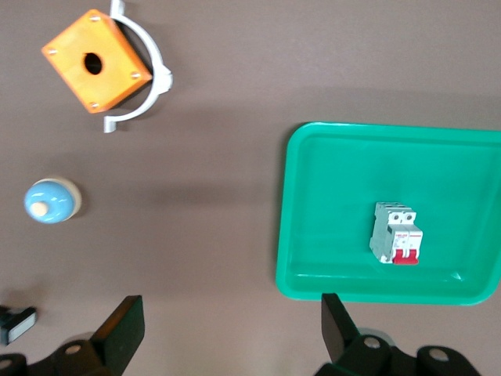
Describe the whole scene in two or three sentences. A plain grey-brown surface is seen from above, with a green tray on the right holding a small white and grey circuit breaker. To the left are an orange square part with a white curved handle-like piece, a round blue and cream object, and a black and white object partly cut off at the edge. Two dark gripper fingers reach in from the bottom.
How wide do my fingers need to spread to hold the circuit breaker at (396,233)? About 6.6 centimeters
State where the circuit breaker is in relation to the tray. The circuit breaker is in the green tray.
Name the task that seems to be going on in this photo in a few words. Sorting small parts with a gripper
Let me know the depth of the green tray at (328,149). About 40.9 centimeters
